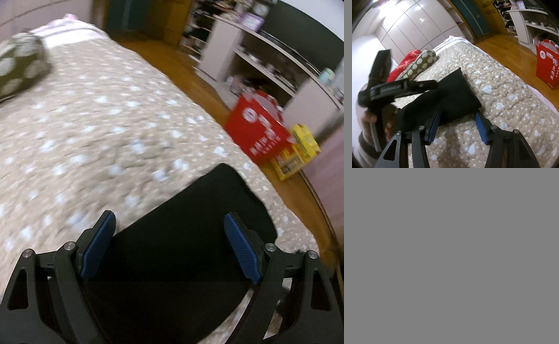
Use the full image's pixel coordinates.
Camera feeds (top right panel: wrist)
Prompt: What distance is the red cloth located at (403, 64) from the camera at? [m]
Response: 0.865 metres.

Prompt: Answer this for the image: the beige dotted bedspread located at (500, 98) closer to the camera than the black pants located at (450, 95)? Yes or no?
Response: Yes.

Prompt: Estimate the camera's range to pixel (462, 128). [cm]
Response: 11.1 centimetres.

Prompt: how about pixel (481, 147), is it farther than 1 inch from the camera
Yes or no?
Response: Yes.

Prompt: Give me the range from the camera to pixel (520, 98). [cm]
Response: 9.1 centimetres.

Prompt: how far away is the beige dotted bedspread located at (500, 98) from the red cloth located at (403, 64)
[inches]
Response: 44.9 inches.

